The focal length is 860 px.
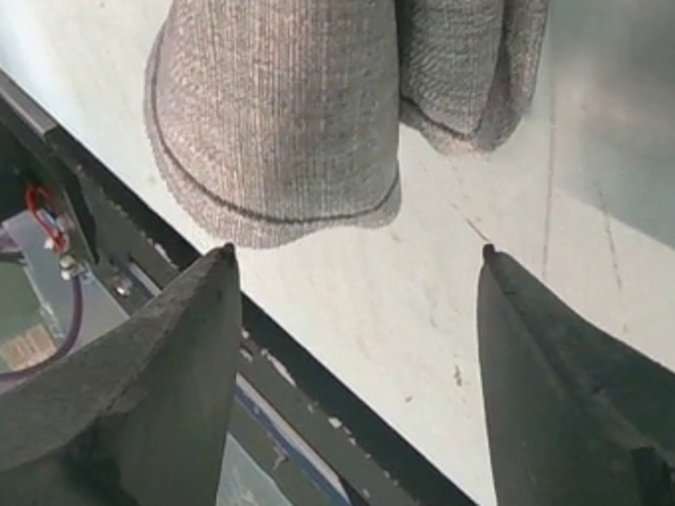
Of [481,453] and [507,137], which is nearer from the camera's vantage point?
[507,137]

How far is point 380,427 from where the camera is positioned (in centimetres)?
30.5

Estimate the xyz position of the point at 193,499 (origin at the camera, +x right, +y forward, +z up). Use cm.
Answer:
(-1.8, 11.1, -3.0)

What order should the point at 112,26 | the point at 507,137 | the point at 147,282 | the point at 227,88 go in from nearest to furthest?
the point at 227,88 → the point at 507,137 → the point at 112,26 → the point at 147,282

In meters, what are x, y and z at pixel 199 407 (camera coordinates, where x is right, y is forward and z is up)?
(-0.018, 0.113, -0.020)

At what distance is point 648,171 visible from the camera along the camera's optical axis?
136 millimetres

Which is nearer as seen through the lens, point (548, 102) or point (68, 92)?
point (548, 102)

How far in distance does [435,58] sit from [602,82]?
27 millimetres

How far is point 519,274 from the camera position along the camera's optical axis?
0.128 meters

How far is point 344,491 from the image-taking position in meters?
0.369

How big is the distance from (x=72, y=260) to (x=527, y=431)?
51.8 cm

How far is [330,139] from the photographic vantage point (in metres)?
0.134

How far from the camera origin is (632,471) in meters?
0.065

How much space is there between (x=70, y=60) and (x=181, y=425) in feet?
1.072

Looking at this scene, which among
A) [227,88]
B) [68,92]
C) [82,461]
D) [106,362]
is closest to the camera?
[82,461]

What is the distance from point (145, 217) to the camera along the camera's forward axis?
0.430 meters

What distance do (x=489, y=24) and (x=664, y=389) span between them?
7.0cm

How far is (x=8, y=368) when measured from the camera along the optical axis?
3.214 ft

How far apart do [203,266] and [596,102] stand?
6.8 cm

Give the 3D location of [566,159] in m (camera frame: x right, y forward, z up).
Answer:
(0.041, 0.150, 0.017)

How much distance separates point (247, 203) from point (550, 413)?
6.9 cm

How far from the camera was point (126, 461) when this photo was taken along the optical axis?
79 mm

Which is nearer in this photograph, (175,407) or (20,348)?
(175,407)
